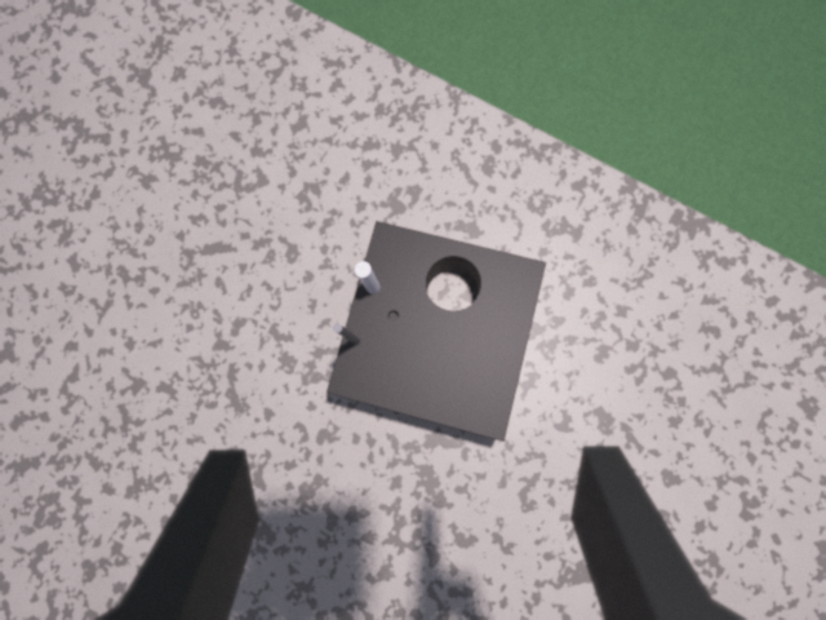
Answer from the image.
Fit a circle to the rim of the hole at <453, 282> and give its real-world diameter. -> 1.3 inches
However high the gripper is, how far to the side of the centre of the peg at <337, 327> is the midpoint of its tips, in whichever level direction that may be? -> 2.7 inches
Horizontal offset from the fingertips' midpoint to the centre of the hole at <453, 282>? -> 3.4 inches
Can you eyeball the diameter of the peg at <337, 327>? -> 0.2 inches
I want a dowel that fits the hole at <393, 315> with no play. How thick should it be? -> 0.3 inches
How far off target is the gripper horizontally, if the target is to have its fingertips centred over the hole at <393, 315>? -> 2.7 inches
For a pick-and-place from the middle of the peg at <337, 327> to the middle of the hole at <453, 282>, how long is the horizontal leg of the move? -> 2.7 inches
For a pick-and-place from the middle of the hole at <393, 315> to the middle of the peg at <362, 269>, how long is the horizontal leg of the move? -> 0.9 inches
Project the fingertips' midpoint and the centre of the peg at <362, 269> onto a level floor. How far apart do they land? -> 3.6 inches
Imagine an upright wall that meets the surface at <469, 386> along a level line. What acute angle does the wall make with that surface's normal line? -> 0°
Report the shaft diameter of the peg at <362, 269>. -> 0.3 inches
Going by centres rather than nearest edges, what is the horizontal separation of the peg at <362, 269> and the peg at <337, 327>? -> 1.4 inches
